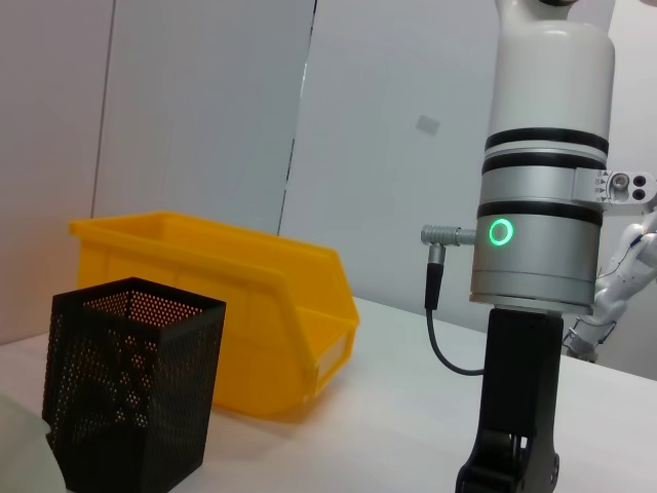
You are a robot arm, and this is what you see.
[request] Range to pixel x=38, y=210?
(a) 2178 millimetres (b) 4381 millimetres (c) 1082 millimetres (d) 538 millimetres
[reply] (d) 538 millimetres
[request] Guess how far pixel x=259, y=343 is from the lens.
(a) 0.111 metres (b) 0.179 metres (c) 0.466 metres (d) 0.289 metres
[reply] (c) 0.466 metres
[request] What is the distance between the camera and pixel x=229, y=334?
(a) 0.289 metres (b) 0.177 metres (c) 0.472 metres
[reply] (c) 0.472 metres
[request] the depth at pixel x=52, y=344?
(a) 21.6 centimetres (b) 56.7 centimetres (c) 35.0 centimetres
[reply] (c) 35.0 centimetres
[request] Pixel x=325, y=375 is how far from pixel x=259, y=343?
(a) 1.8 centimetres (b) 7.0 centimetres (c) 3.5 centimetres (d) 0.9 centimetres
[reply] (b) 7.0 centimetres
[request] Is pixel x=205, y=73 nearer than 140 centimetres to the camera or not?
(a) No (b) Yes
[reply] (b) Yes
